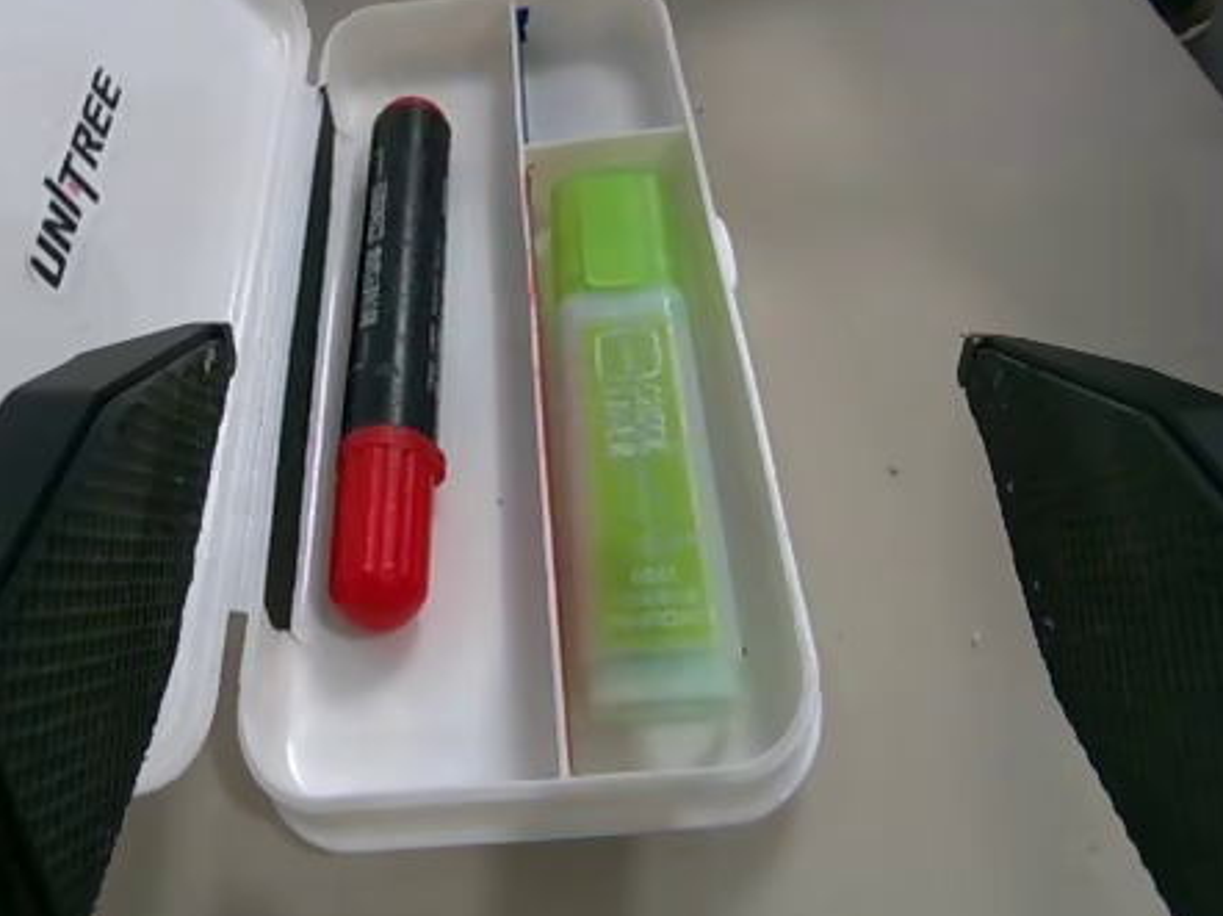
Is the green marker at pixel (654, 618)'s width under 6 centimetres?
yes
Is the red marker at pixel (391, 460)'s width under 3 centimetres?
yes
